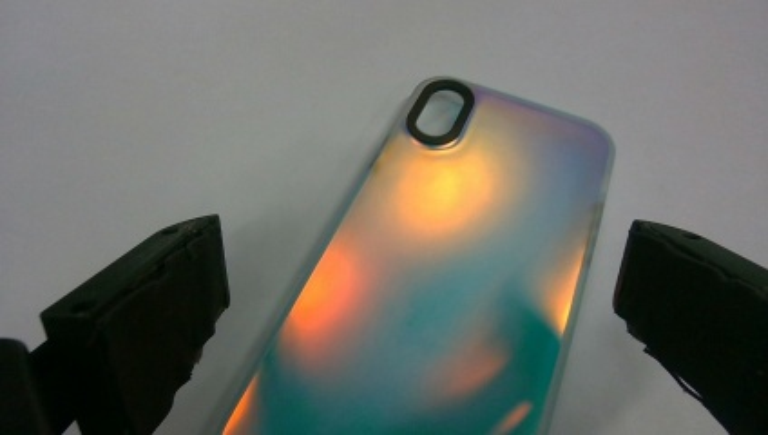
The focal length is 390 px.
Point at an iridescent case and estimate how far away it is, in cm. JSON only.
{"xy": [417, 348], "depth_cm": 11.2}
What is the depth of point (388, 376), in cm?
10.9
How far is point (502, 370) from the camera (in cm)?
11.0
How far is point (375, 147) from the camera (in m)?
0.147
